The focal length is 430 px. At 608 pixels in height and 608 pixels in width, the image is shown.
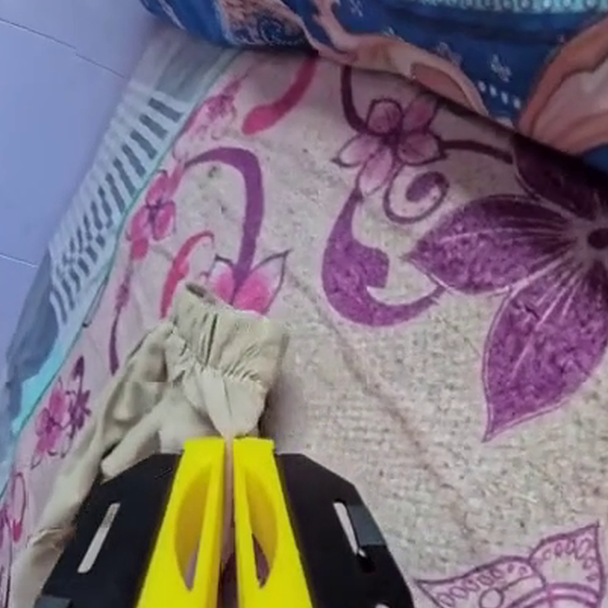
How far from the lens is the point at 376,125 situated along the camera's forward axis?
258mm

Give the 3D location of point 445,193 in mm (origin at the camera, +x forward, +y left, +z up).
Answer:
(207, -68, 55)

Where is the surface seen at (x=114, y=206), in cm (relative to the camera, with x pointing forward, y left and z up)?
(68.8, 30.8, 17.9)

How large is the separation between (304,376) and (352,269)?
0.06 metres

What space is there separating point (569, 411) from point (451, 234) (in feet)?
0.31

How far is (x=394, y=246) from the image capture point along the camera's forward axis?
21.7cm

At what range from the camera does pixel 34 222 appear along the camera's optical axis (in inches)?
38.30

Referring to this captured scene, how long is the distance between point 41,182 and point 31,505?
0.80 meters

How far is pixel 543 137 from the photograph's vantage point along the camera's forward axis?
0.15 m

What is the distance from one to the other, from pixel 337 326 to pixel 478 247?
0.08m

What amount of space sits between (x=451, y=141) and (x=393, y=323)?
0.10 metres

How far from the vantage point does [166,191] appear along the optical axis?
0.46 metres

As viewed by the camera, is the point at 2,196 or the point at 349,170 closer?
the point at 349,170

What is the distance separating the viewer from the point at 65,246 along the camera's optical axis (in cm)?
84.9

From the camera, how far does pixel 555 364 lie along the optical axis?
0.14 meters

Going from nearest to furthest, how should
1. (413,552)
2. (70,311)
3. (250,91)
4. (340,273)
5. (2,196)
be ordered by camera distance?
(413,552) < (340,273) < (250,91) < (70,311) < (2,196)

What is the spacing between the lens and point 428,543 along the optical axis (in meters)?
0.15

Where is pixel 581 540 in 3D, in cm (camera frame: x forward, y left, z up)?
(11.3, -9.6, -6.8)

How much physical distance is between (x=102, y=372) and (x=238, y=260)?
239 millimetres

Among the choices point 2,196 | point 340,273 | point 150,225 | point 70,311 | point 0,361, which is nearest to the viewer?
point 340,273

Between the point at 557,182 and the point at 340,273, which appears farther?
the point at 340,273

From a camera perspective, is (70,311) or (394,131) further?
(70,311)

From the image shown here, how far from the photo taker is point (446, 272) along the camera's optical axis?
7.53 inches
